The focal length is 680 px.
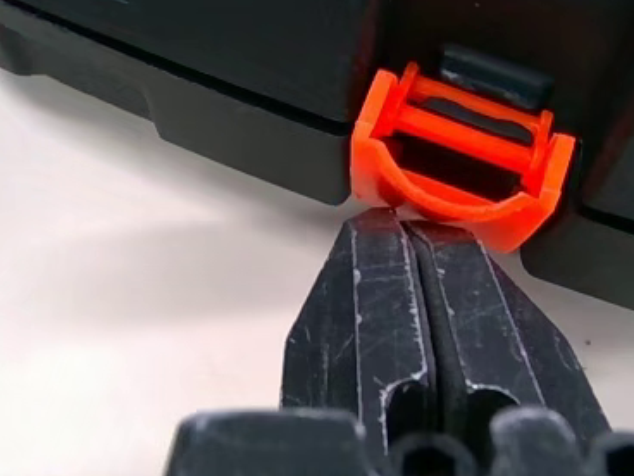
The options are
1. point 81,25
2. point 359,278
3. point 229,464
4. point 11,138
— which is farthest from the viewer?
point 11,138

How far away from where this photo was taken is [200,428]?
0.051m

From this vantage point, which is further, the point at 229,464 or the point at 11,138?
the point at 11,138

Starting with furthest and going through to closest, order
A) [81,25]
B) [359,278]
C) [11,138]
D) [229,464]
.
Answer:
[11,138], [81,25], [359,278], [229,464]

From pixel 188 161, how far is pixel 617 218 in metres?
0.078

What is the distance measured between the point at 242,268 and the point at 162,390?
0.025 meters

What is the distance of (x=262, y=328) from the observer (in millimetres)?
116

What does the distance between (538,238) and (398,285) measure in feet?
0.148

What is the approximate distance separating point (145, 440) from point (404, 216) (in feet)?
0.175

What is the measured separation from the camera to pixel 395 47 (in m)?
0.095

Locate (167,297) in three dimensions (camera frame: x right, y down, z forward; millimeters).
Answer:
(-25, 10, 119)

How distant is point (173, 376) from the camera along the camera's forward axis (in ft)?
0.369

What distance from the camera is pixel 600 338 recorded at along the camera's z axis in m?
0.115

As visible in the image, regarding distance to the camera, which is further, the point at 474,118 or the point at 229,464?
the point at 474,118

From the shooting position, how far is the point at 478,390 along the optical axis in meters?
0.060

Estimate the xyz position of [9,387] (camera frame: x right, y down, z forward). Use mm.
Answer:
(-49, 24, 111)

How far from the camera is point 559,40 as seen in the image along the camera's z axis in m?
0.086

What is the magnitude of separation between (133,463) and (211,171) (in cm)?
5.4

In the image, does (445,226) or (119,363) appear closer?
(445,226)

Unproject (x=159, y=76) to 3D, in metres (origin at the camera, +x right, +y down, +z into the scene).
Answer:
(-0.026, -0.027, 0.113)

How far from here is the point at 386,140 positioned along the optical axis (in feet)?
0.296

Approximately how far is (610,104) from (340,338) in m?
0.050

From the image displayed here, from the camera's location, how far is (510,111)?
0.091 metres
